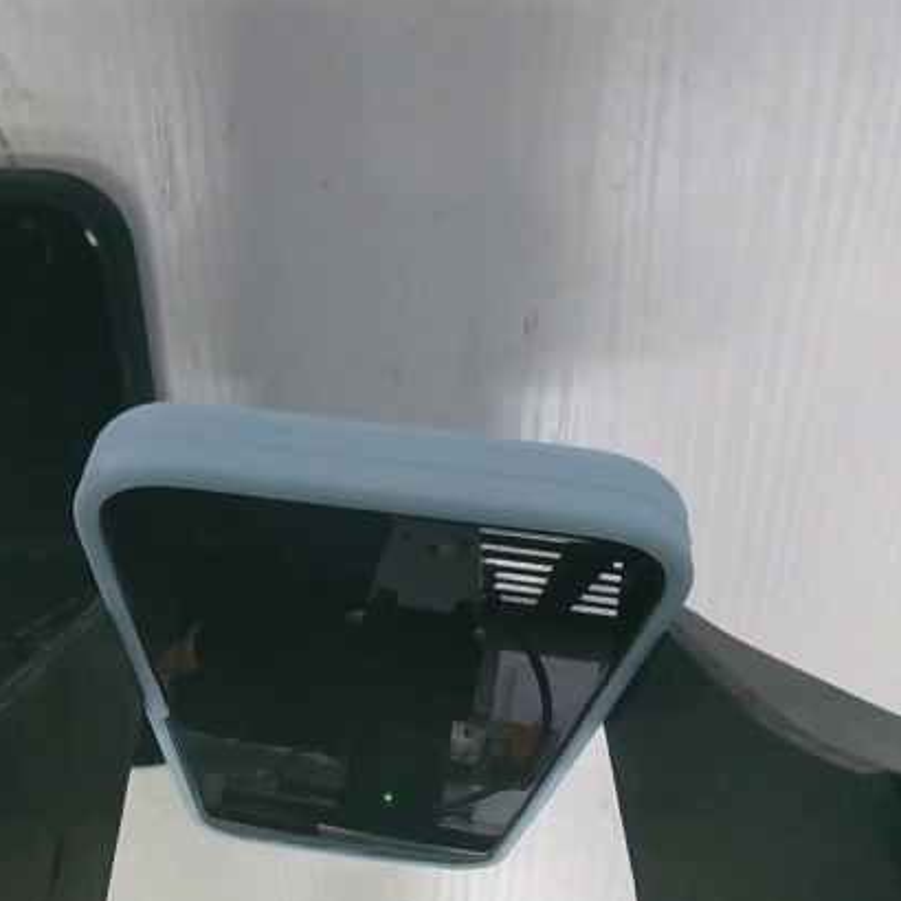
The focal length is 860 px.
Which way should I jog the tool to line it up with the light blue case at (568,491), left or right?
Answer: right
